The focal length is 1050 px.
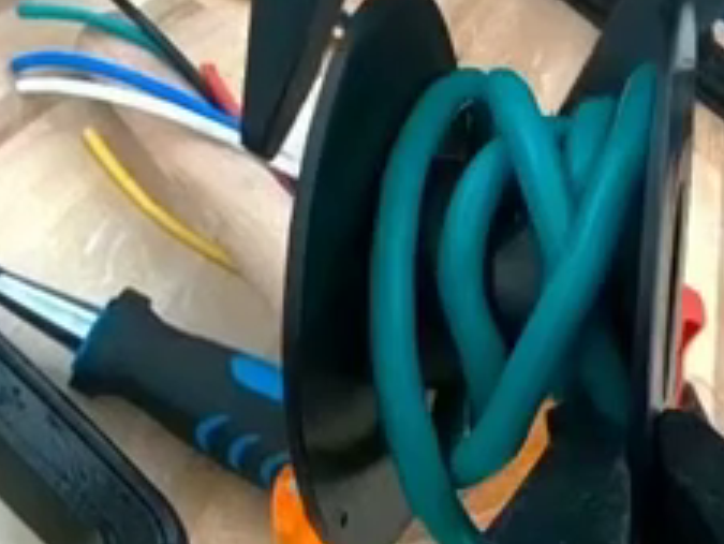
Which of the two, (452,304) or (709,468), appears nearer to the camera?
(709,468)

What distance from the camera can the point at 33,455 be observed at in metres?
0.28

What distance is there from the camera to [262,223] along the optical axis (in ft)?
1.09

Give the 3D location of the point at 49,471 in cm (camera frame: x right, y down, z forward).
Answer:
(-7.7, 5.0, 27.5)

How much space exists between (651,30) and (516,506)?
93mm

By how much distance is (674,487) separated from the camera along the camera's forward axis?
0.267 feet

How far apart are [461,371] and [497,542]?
0.05 meters

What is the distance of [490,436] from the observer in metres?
0.11

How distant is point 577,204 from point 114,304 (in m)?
0.22

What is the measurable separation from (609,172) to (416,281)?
0.083 feet

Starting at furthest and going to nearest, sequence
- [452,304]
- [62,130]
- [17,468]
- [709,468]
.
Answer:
1. [62,130]
2. [17,468]
3. [452,304]
4. [709,468]

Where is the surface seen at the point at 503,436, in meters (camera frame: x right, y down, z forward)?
(0.015, 0.017, 0.106)

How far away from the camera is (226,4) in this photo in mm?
493

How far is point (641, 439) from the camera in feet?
0.30

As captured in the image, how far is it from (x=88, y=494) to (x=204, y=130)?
12.8 centimetres

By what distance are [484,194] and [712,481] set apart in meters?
0.04

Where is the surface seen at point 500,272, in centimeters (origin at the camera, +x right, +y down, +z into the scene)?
(1.6, 0.0, 11.4)

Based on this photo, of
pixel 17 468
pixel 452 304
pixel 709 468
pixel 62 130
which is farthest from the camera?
pixel 62 130

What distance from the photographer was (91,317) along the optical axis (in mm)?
306

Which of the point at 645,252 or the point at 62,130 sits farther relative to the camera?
the point at 62,130

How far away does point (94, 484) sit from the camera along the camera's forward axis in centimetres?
28.0

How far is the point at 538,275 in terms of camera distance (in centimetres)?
11.2

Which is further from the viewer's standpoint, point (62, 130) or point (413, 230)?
point (62, 130)
